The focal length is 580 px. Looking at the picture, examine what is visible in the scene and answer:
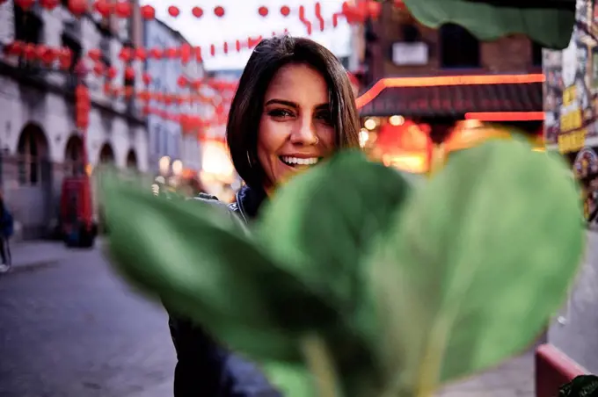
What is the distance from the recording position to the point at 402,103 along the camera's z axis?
273 inches

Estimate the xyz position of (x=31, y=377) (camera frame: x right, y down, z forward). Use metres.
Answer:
(-1.46, 0.97, 3.15)

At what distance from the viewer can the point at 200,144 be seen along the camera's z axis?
19.5 metres

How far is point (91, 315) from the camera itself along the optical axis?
452 centimetres

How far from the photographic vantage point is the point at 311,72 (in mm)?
571

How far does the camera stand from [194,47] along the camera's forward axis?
27.5 feet

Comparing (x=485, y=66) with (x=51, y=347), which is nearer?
(x=51, y=347)

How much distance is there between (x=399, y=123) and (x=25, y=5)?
14.9 feet

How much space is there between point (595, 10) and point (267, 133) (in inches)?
52.9

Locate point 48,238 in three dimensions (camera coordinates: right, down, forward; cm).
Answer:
(-467, 75, 1081)

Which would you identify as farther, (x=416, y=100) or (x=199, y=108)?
(x=199, y=108)

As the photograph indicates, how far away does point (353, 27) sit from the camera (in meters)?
14.8

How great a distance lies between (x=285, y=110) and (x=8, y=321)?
14.6 feet

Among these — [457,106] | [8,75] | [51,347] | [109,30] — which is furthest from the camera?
[109,30]

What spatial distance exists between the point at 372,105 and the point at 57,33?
7205 millimetres

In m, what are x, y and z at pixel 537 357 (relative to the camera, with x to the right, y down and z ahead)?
(0.84, 0.56, 2.04)

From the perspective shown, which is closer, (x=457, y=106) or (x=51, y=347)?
(x=51, y=347)

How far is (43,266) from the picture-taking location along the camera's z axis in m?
7.50

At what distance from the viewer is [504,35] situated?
671mm

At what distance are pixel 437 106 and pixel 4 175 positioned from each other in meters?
7.00

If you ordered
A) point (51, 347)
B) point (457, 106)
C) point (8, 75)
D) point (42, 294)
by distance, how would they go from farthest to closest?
point (8, 75) > point (457, 106) > point (42, 294) > point (51, 347)

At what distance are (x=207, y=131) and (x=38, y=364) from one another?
12872 millimetres

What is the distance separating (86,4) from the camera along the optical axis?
7.63 m
